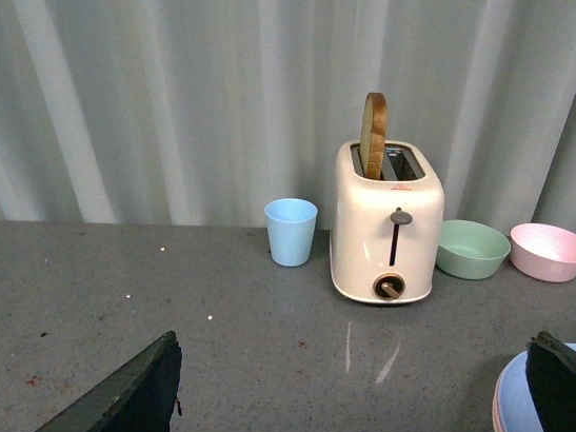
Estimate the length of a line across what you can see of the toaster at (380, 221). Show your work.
Physical span: about 13.0 cm
Opposite edges: (333, 218), (440, 226)
Span in the image = sqrt((440 - 333)^2 + (226 - 218)^2) = 107 px
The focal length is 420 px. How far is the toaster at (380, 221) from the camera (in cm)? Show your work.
Distance from the camera = focal length * physical span / span in the image = 420 * 13.0 / 107 = 51.0 cm
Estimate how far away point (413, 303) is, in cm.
57.4
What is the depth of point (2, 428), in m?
0.39
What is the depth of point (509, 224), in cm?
73.5
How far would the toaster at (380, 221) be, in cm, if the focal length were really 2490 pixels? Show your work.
Distance from the camera = focal length * physical span / span in the image = 2490 * 13.0 / 107 = 302.5 cm
